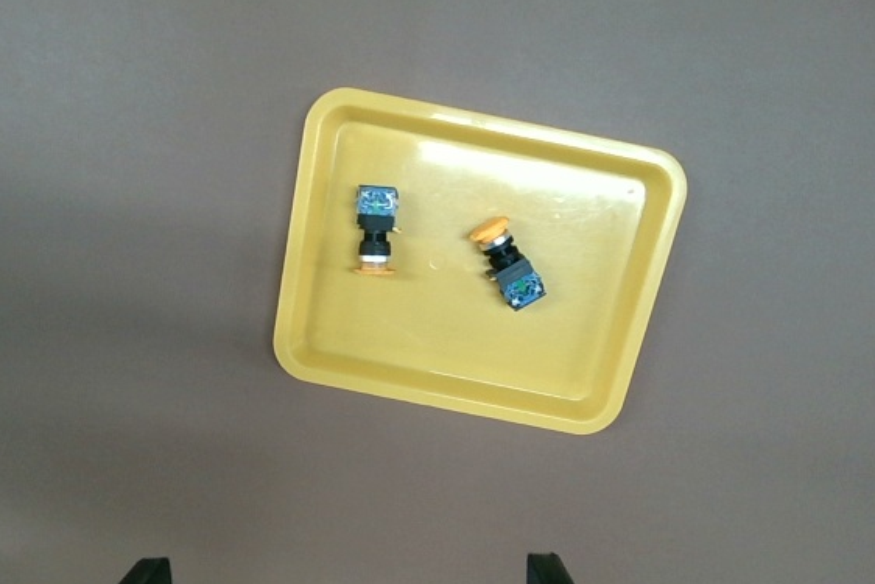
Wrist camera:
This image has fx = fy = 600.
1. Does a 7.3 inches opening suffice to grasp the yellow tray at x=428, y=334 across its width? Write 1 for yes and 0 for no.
0
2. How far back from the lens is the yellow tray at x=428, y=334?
From the viewpoint of this photo, the yellow tray at x=428, y=334 is 58.2 centimetres away.
